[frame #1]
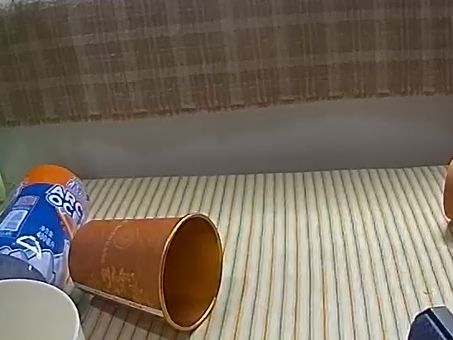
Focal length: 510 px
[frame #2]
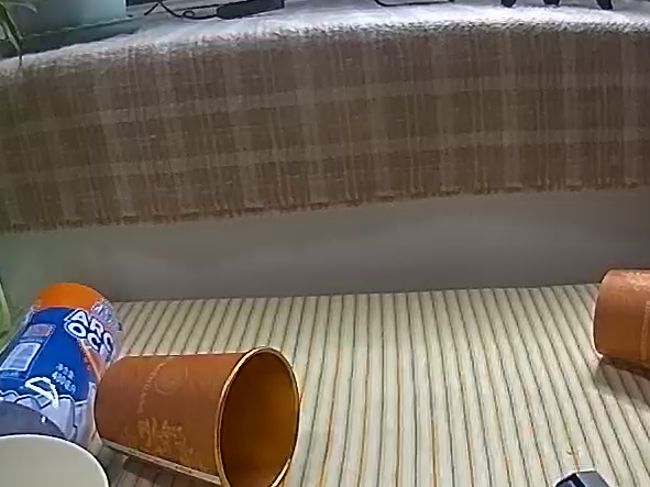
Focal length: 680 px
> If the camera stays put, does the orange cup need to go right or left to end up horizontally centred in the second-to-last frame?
right
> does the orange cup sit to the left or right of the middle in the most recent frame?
left
